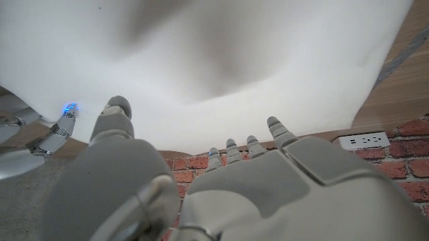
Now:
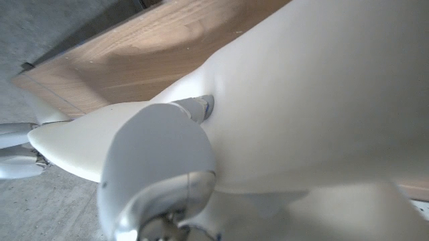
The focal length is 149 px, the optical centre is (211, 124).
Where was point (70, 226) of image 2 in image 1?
out of view
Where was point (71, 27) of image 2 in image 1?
out of view
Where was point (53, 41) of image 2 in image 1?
out of view
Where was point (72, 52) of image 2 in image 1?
out of view
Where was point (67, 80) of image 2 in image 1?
out of view
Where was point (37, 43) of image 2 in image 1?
out of view
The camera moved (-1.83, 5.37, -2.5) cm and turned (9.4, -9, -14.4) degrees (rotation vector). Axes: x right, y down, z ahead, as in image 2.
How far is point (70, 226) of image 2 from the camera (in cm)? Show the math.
In image 1: out of view, so can't triangulate
Estimated depth ≈ 81.3 cm
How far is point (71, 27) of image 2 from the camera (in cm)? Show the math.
In image 1: out of view, so can't triangulate
Estimated depth ≈ 81.6 cm
